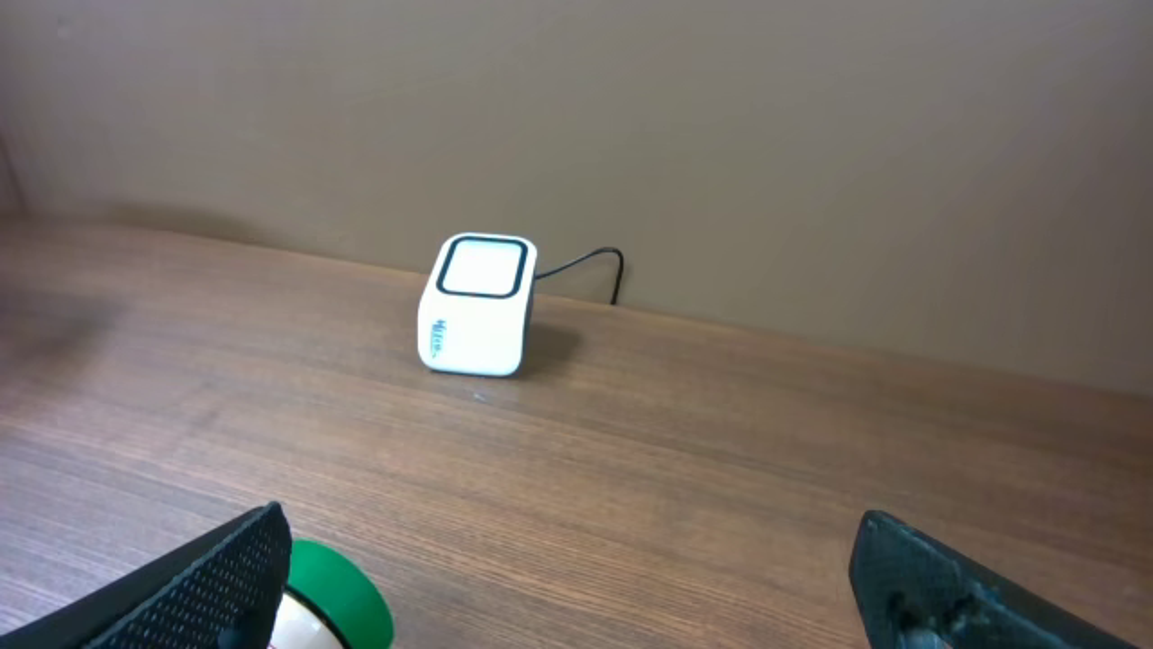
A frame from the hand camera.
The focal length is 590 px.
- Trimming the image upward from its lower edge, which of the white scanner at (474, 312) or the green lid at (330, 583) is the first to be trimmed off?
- The green lid.
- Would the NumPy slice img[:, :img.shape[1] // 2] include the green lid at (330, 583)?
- Yes.
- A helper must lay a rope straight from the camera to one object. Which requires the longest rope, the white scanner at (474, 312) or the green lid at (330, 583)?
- The white scanner.
